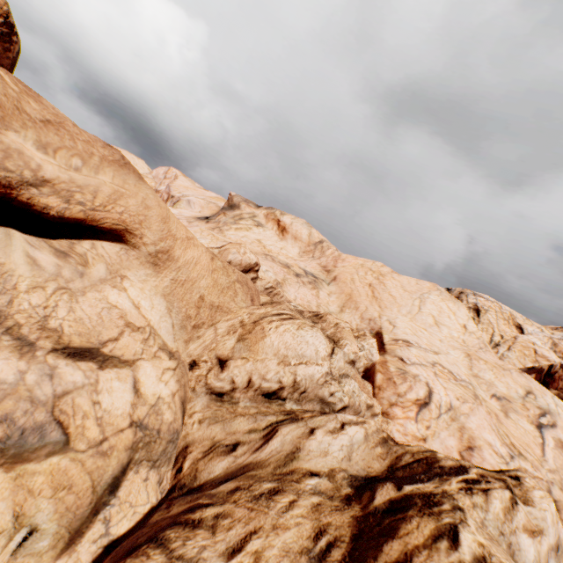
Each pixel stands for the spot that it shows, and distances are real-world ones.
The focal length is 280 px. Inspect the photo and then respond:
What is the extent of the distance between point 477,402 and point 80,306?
18.3 meters

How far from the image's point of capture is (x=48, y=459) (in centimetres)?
560

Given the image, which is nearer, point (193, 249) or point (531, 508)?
point (531, 508)

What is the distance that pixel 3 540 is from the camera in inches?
193

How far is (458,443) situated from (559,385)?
23167mm

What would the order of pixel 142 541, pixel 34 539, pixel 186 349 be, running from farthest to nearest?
pixel 186 349
pixel 34 539
pixel 142 541

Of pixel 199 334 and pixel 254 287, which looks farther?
pixel 254 287

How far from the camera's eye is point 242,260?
15305 millimetres

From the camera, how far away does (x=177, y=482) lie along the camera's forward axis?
753 cm

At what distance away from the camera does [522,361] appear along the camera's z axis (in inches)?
2313

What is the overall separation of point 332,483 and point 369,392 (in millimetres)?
6962

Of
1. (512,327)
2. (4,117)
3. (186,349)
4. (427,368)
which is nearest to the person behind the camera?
(4,117)

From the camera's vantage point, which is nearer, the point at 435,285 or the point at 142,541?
the point at 142,541

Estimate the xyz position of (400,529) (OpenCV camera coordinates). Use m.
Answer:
(1.71, 3.54, 4.03)

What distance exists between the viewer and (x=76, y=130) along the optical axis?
8789mm

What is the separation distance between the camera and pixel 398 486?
16.8ft

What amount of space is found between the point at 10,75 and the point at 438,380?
2137 cm

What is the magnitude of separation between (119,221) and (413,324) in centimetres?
1923

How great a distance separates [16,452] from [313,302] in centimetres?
1916

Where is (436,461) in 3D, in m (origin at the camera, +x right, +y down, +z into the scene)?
(3.37, 3.90, 6.11)

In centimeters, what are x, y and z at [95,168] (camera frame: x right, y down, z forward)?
(-570, -346, 862)

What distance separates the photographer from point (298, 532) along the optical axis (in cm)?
463

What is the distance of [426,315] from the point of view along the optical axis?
2123cm
